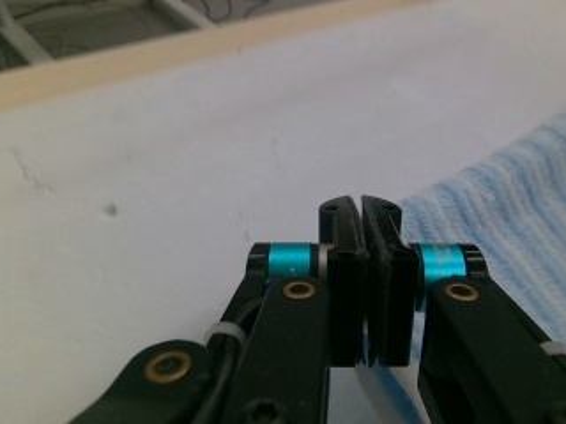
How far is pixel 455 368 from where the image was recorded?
0.198ft

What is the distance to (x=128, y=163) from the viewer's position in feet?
0.621

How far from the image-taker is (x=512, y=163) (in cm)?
17.4

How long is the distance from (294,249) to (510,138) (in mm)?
195

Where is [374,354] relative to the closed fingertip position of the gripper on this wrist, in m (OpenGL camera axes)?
(0.001, -0.025, 0.026)

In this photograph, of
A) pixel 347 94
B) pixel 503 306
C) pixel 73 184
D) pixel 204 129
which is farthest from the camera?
pixel 347 94

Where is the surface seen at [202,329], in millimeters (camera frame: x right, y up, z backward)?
(-28, -41, -138)

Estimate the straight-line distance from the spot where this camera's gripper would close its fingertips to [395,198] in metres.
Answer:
0.079

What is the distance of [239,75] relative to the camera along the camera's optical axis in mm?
245

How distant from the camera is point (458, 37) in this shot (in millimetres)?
303

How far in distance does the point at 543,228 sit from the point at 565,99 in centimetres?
14.2

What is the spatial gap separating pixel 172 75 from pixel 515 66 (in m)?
0.251

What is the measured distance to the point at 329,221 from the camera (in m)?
0.098

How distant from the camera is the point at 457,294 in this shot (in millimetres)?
71

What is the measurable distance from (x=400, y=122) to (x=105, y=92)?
0.170 m

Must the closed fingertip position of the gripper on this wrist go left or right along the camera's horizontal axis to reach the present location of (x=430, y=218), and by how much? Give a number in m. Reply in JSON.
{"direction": "right", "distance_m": 0.041}

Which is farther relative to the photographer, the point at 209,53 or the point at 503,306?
the point at 209,53

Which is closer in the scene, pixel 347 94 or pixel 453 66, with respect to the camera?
pixel 347 94

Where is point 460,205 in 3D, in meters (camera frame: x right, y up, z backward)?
(0.077, 0.003, -0.160)

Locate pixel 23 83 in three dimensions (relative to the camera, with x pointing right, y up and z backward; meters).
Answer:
(-0.143, 0.072, -0.227)

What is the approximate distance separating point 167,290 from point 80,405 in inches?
1.69

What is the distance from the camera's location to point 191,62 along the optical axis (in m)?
0.250

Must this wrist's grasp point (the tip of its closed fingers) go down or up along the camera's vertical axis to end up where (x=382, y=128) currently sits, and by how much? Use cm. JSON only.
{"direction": "up", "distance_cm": 5.6}

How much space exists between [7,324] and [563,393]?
0.157 m

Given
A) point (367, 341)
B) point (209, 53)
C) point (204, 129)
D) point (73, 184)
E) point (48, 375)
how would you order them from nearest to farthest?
point (367, 341) → point (48, 375) → point (73, 184) → point (204, 129) → point (209, 53)

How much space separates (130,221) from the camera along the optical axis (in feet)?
0.547

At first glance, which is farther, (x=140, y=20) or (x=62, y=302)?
(x=140, y=20)
